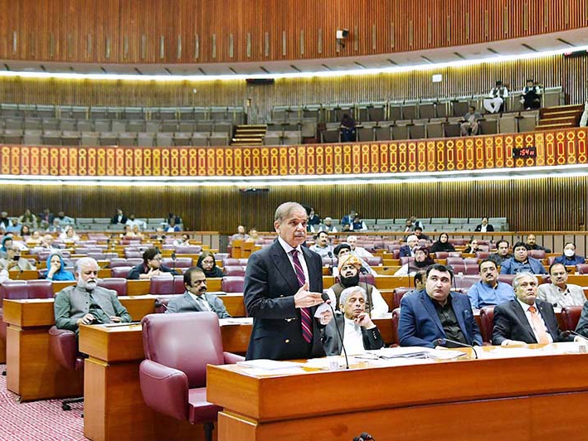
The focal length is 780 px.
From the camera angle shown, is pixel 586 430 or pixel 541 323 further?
pixel 541 323

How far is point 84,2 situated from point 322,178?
8.98 m

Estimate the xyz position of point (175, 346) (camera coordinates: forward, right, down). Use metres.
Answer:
(4.37, -0.67, 0.71)

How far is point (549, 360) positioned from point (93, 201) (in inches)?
854

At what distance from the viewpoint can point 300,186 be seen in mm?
23546

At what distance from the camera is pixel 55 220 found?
69.4 feet

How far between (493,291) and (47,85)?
69.3ft

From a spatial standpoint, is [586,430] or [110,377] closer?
[586,430]

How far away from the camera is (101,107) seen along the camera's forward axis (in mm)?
24531

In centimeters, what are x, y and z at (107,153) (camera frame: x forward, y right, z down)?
(2224, -532, -191)

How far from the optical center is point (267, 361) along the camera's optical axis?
139 inches

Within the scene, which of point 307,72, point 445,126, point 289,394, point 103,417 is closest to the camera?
point 289,394

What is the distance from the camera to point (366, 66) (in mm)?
23058

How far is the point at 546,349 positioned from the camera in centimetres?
388

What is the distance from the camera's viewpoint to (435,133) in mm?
20214

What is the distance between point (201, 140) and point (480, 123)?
7990 millimetres

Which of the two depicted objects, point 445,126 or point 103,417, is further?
point 445,126

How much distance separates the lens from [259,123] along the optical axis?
81.5ft

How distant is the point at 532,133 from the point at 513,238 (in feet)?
8.84

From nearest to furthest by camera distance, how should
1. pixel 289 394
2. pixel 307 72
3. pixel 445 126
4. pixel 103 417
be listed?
pixel 289 394
pixel 103 417
pixel 445 126
pixel 307 72

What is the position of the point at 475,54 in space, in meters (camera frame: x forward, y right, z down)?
(21.23, 4.97, -4.55)

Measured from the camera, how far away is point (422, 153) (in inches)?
790

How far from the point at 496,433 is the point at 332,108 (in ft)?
66.8
